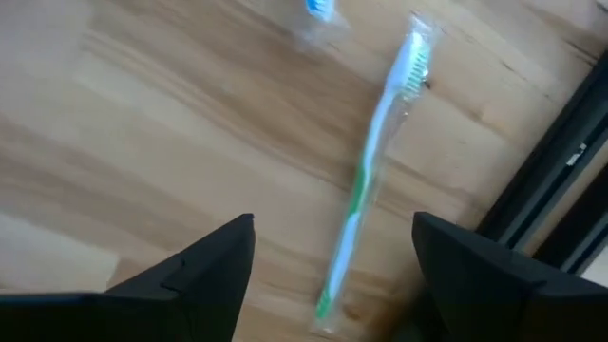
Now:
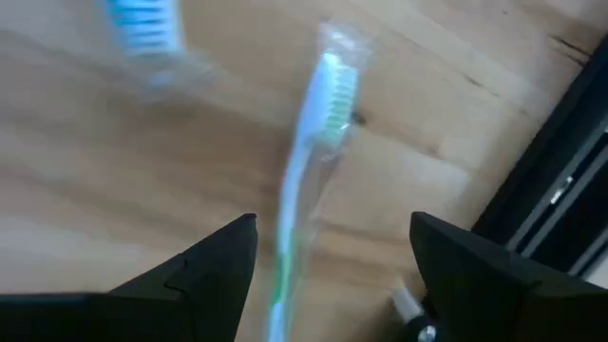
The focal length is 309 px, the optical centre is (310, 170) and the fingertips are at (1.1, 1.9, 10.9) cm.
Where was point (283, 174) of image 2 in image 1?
[372, 115]
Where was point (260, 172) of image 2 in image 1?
[357, 112]
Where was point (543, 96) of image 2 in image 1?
[562, 85]
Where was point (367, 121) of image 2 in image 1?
[431, 85]
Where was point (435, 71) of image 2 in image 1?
[481, 56]
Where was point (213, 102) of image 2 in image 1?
[338, 55]
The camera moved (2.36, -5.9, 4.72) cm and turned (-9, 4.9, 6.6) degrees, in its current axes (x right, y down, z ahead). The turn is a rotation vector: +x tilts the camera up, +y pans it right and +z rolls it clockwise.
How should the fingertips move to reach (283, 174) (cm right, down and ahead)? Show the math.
Same point in image 1: (372, 115)
Lens distortion: small
Corrected for the turn = (372, 115) rotated by (9, -4.9, -6.6) degrees = (337, 59)
Disparity in y = 59 - 174 = -115 px
Pixels from centre = 59 - 170 = -111 px
Depth = (focal length * move down - pixels from centre * move ahead) / disparity = (309 * (-5.9) - (-111) * 4.72) / (-115) = (-1823.1 - (-523.92)) / (-115) = -1299.18 / (-115) = 11.3 cm
Right of the camera = (x - centre x) * depth / focal length = (283 - 310) * 11.3 / 309 = -1.0 cm
Down from the camera = (y - centre y) * depth / focal length = (174 - 170) * 11.3 / 309 = 0.1 cm
Offset = (right, down, depth) - fingertips = (-1.0, 0.1, 11.3) - (1.1, 1.9, 10.9) = (-2.1, -1.8, 0.4) cm
Between the fingers? maybe
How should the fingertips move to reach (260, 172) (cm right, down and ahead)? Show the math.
Same point in image 1: (357, 112)
Lens distortion: small
Corrected for the turn = (357, 112) rotated by (9, -4.9, -6.6) degrees = (322, 57)
Disparity in y = 57 - 172 = -115 px
Pixels from centre = 57 - 170 = -113 px
Depth = (focal length * move down - pixels from centre * move ahead) / disparity = (309 * (-5.9) - (-113) * 4.72) / (-115) = (-1823.1 - (-533.36)) / (-115) = -1289.74 / (-115) = 11.2 cm
Right of the camera = (x - centre x) * depth / focal length = (260 - 310) * 11.2 / 309 = -1.8 cm
Down from the camera = (y - centre y) * depth / focal length = (172 - 170) * 11.2 / 309 = 0.1 cm
Offset = (right, down, depth) - fingertips = (-1.8, 0.1, 11.2) - (1.1, 1.9, 10.9) = (-2.9, -1.8, 0.3) cm
Between the fingers? maybe
